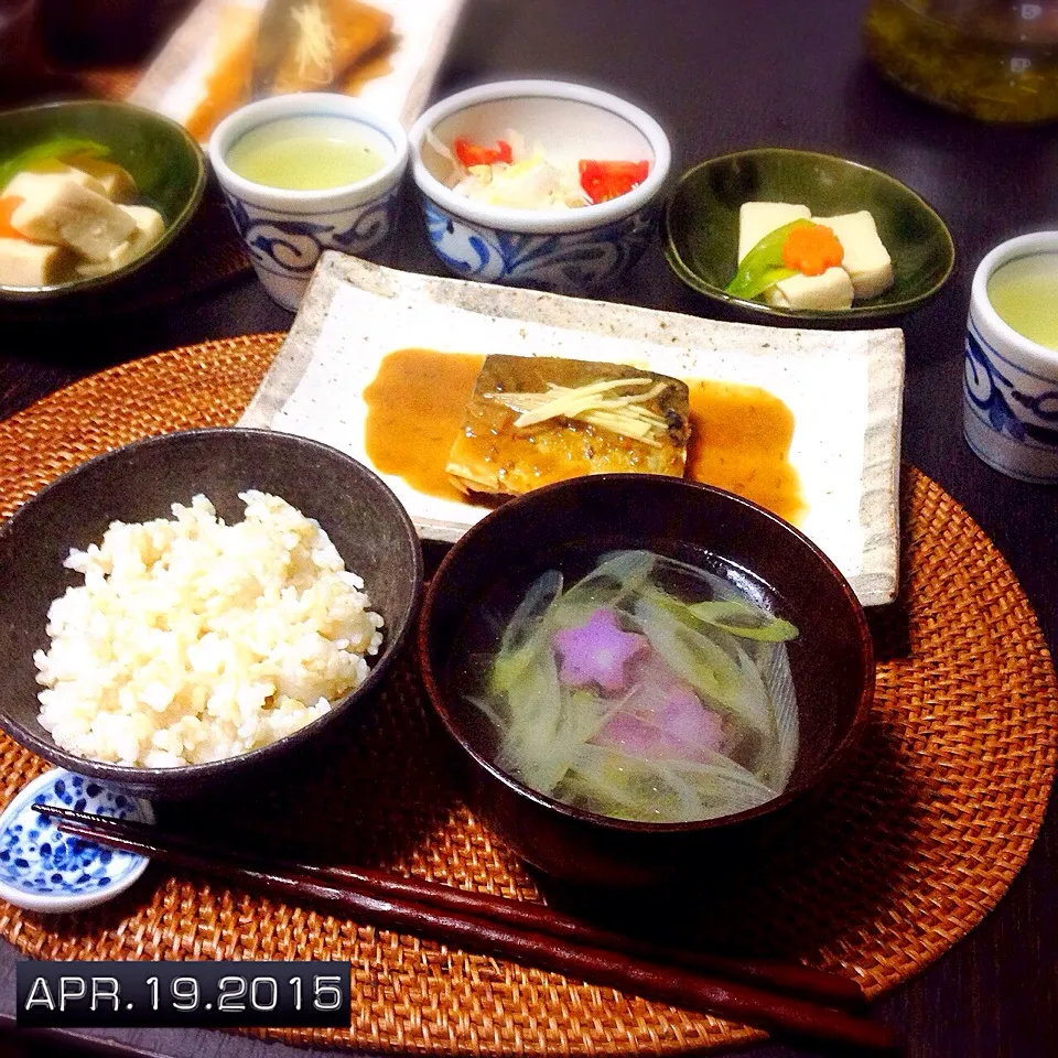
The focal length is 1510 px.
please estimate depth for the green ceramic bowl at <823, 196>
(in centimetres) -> 60.9
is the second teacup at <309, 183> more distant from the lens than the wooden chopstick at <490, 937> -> yep
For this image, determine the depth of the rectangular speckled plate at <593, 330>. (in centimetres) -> 54.0
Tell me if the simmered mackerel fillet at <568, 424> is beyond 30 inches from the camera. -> nope
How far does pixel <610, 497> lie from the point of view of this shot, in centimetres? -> 43.6
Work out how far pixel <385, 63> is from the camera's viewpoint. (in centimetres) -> 67.6
